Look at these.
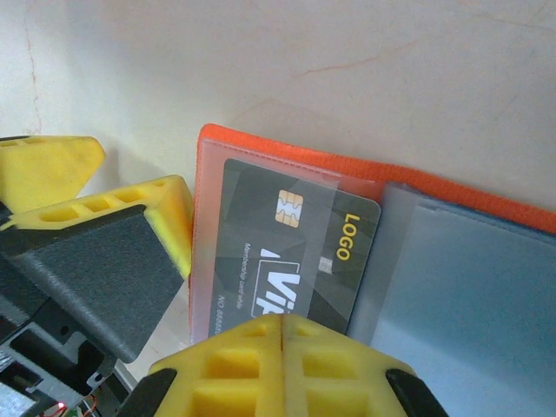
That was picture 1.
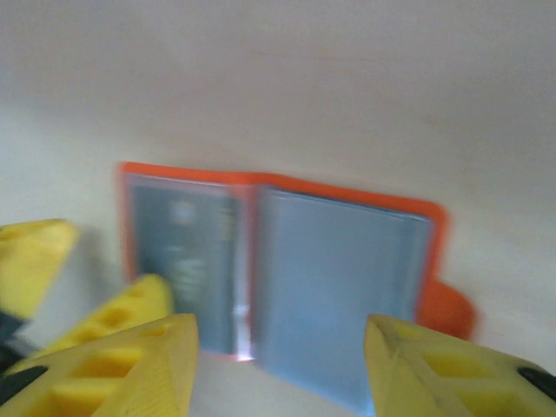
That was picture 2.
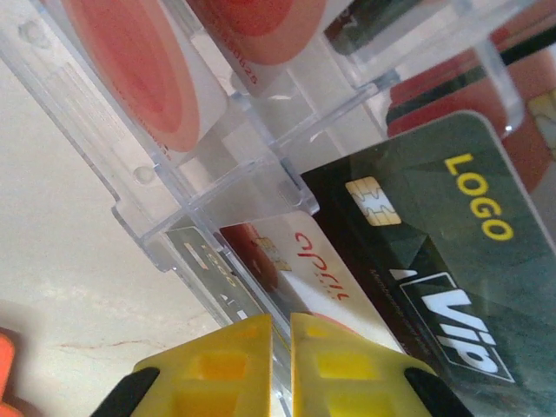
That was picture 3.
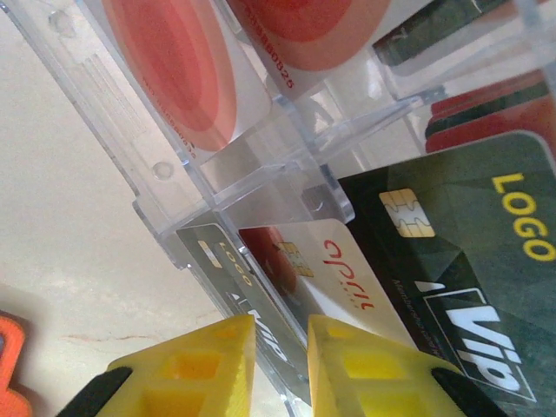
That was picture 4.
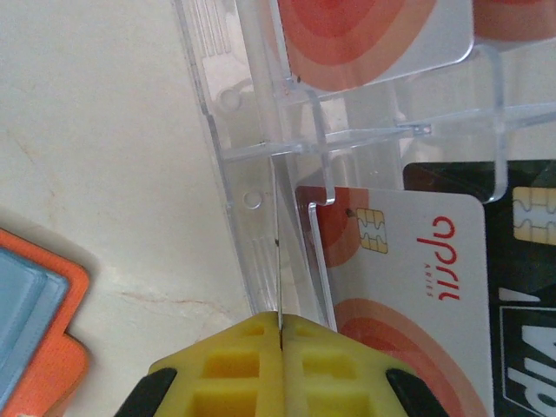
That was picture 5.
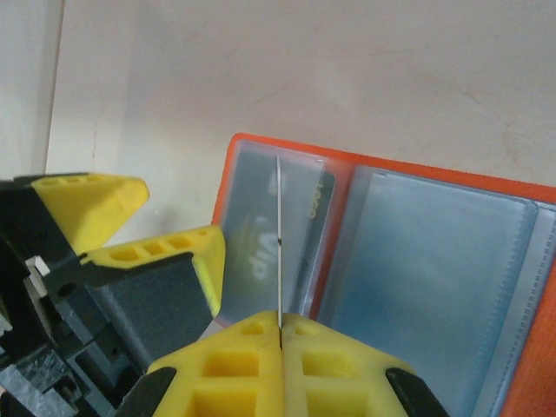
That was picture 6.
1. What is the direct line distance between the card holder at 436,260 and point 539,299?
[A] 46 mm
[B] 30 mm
B
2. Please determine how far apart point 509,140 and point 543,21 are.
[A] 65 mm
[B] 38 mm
B
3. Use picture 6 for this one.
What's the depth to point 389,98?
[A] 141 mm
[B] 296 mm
A
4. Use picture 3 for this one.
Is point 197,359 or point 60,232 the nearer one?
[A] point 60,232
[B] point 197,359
B
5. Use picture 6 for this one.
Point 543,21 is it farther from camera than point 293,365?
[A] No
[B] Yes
B
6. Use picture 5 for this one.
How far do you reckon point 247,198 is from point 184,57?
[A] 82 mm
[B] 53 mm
B
